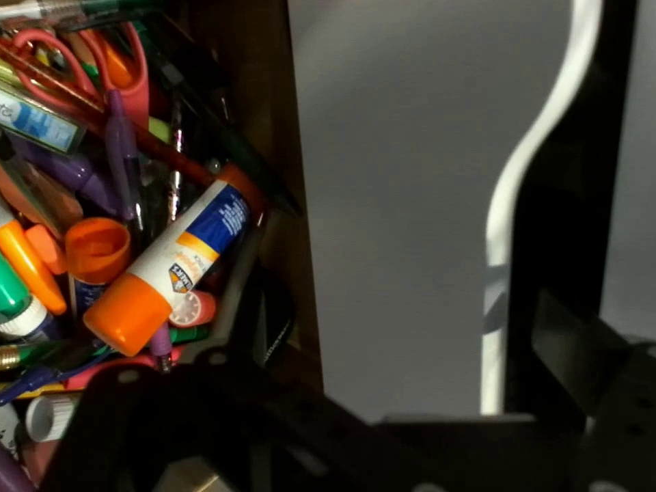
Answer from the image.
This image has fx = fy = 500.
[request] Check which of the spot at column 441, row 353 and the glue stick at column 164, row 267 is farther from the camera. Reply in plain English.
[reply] Of the spot at column 441, row 353 and the glue stick at column 164, row 267, the camera is farther from the glue stick at column 164, row 267.
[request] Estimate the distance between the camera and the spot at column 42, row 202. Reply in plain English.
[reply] The camera sees the spot at column 42, row 202 at a depth of 7.7 in.
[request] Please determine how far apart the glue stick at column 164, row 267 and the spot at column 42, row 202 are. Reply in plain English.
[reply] The actual distance between the glue stick at column 164, row 267 and the spot at column 42, row 202 is close to 2.1 in.
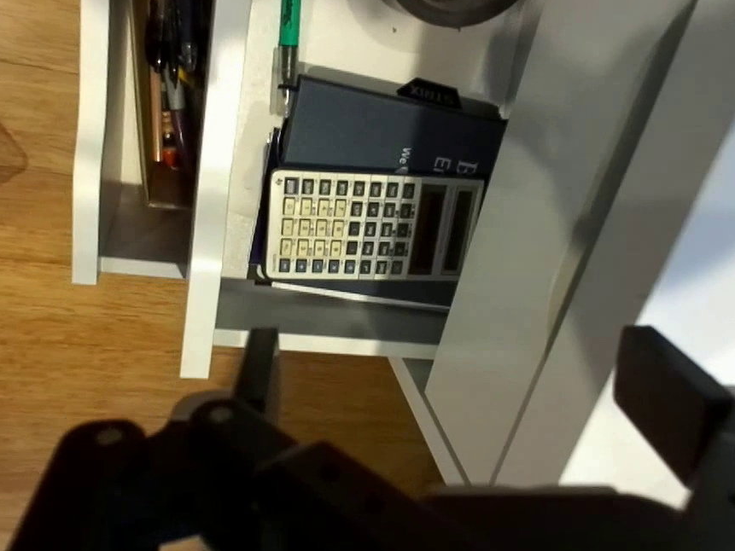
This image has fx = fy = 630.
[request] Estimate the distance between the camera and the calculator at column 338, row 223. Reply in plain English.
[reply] The camera sees the calculator at column 338, row 223 at a depth of 15.2 in.
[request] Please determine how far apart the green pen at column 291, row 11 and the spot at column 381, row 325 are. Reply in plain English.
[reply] The actual distance between the green pen at column 291, row 11 and the spot at column 381, row 325 is close to 8.1 in.
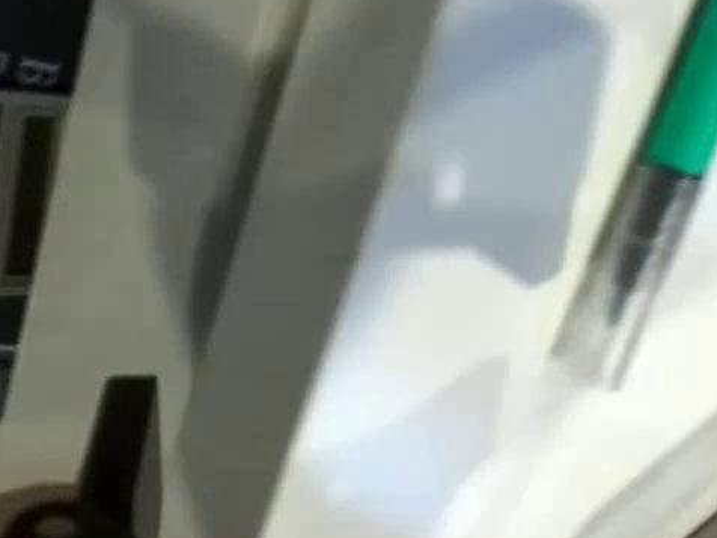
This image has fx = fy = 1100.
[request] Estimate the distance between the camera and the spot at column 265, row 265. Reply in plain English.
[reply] The camera sees the spot at column 265, row 265 at a depth of 7.7 in.
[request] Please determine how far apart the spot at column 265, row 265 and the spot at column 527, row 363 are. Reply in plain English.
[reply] The actual distance between the spot at column 265, row 265 and the spot at column 527, row 363 is close to 2.0 in.
